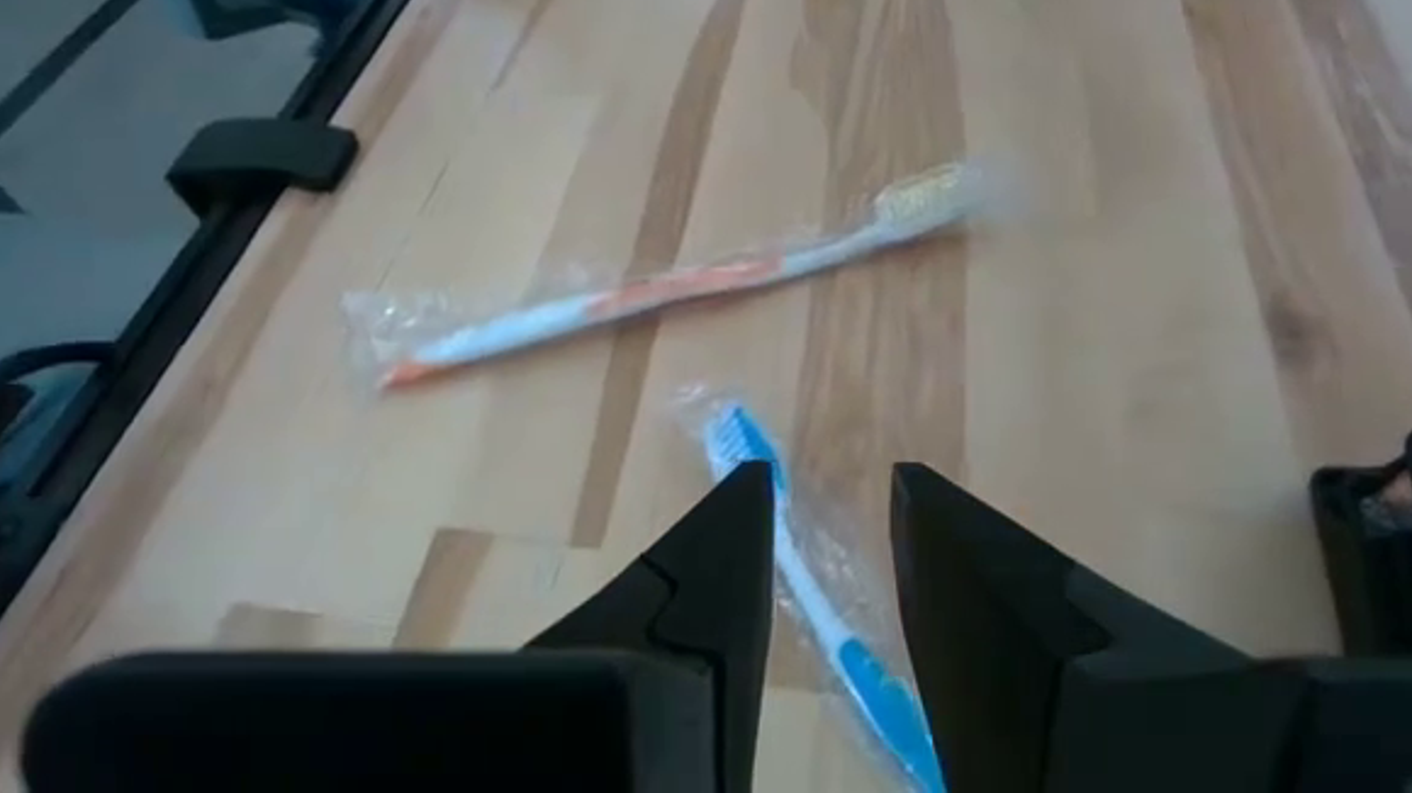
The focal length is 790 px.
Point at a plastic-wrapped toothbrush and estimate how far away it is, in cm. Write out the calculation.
Position in the image: (933, 198)
Opposite edges: (378, 383), (982, 185)
Size in the image = √((982 - 378)² + (383 - 185)²) = 636 px
Physical size ≈ 19.7 cm
Distance = focal length · physical size / size in the image = 790 · 19.7 / 636 = 24.5 cm
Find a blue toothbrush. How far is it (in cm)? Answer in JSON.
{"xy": [738, 441], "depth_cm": 20.9}
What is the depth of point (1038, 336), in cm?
23.1
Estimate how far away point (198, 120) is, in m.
1.514
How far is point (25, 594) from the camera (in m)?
0.195
